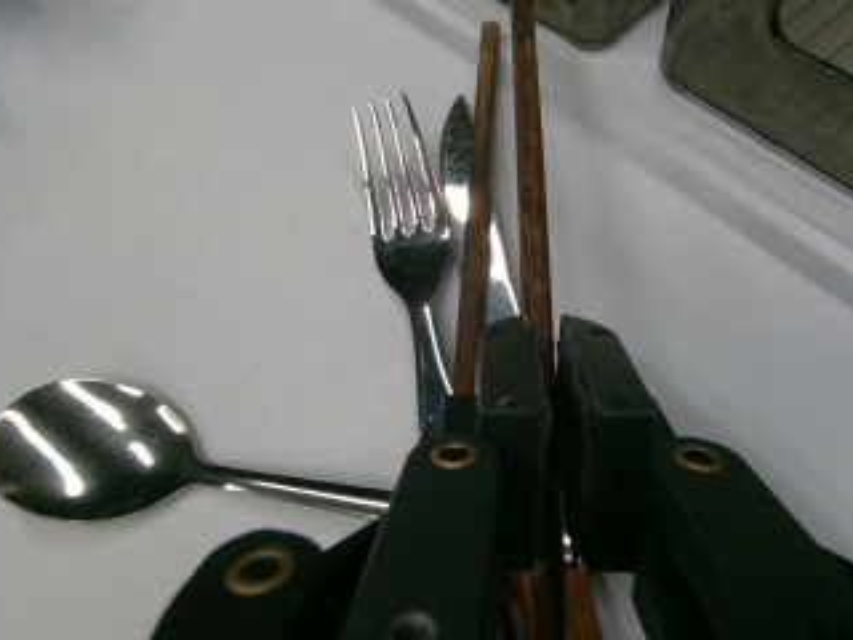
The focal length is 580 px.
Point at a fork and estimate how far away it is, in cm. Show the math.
Position in the image: (409, 212)
Edge pixels: (379, 271), (453, 259)
Apparent size = sqrt((453 - 379)^2 + (271 - 259)^2) = 75 px
Real size: about 2.3 cm
Depth = focal length * real size / apparent size = 580 * 2.3 / 75 = 17.8 cm
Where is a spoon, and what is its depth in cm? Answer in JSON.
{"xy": [91, 454], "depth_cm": 14.5}
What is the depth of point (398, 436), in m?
0.148
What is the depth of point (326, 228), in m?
0.183
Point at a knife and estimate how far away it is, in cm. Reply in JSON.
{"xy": [454, 148], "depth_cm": 18.7}
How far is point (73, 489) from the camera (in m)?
0.142
